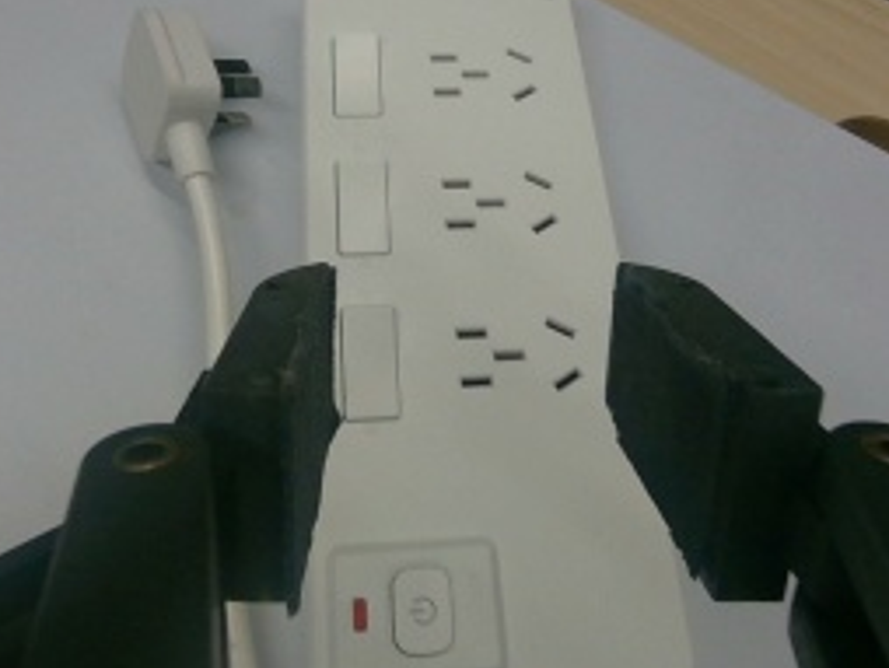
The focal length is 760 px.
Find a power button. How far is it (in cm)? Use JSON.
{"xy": [418, 585], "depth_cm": 16.7}
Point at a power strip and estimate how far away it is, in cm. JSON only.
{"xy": [491, 589], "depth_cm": 16.8}
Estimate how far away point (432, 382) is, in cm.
18.8
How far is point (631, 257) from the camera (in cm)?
23.4
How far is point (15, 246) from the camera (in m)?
0.221
